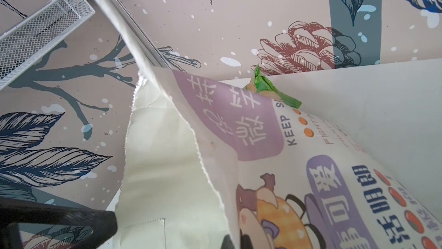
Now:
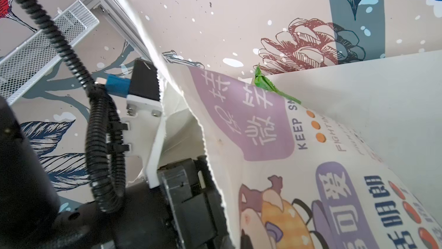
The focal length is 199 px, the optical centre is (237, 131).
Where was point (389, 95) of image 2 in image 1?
[384, 100]
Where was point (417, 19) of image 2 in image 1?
[412, 28]
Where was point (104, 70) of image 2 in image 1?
[97, 62]
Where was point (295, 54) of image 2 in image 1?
[293, 56]
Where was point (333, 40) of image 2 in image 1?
[331, 44]
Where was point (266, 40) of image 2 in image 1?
[265, 41]
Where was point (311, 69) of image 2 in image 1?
[308, 72]
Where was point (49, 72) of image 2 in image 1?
[38, 61]
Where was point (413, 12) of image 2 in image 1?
[408, 22]
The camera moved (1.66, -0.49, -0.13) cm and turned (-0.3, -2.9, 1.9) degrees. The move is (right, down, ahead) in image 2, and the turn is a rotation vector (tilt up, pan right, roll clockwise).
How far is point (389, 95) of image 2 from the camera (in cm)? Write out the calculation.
In image 1: (384, 100)
Lens distortion: small
With the camera's turn undone = (384, 100) rotated by (0.3, 2.9, -1.9) degrees = (399, 92)
Parallax in x = 399 − 389 = 10 px
Pixels from centre = 399 − 237 = 162 px
Depth = (focal length × move right − pixels from centre × move ahead) / parallax = (199 × 1.66 − 162 × (-0.13)) / 10 = (330.34 − (-21.06)) / 10 = 351.4 / 10 = 35.1 cm
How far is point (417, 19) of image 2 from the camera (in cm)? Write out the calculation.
In image 1: (412, 28)
Lens distortion: small, but non-square pixels can throw off triangulation
Estimated depth ≈ 34.5 cm
